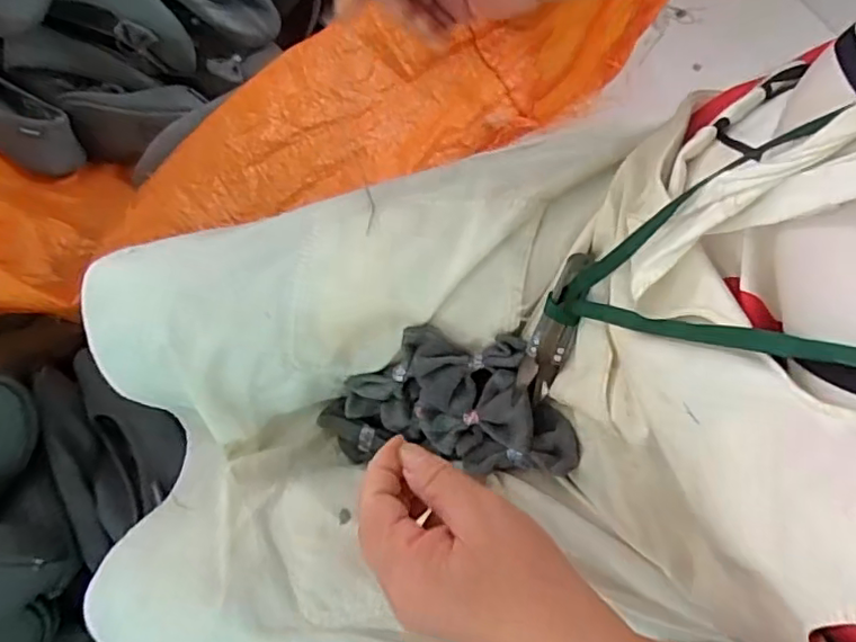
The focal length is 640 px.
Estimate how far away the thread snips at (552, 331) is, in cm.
39.6
